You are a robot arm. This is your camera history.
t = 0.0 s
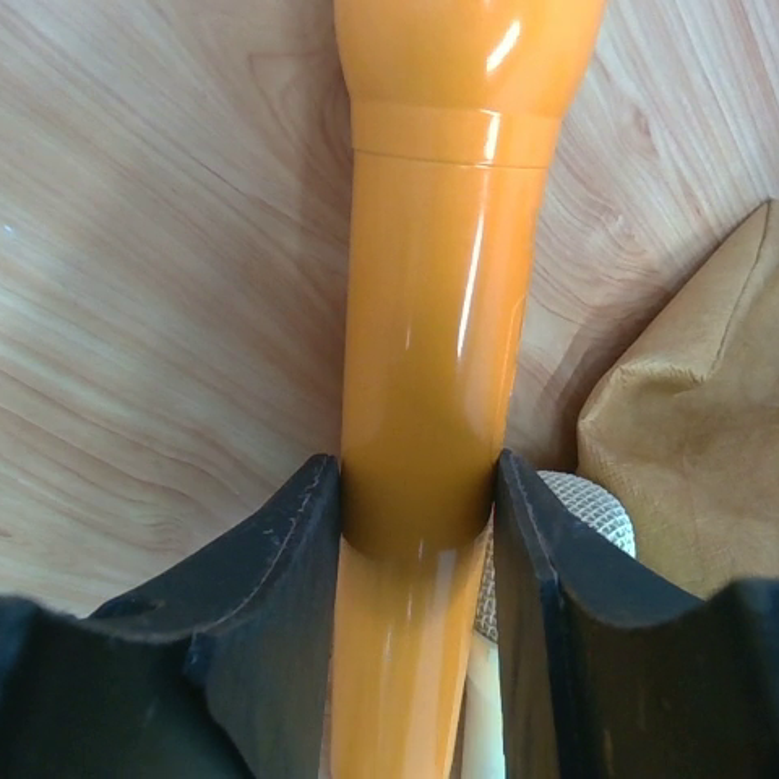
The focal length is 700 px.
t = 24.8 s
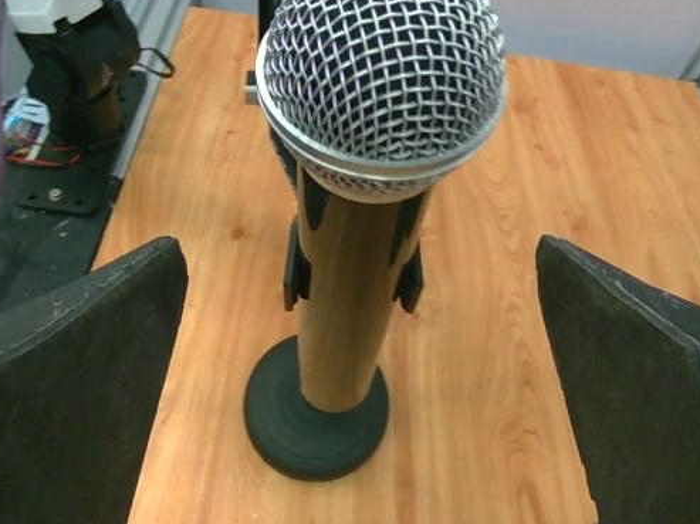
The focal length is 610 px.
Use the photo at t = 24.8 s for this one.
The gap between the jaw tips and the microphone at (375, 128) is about 4 cm.
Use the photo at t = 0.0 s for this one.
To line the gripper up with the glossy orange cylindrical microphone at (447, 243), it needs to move 1 cm right.
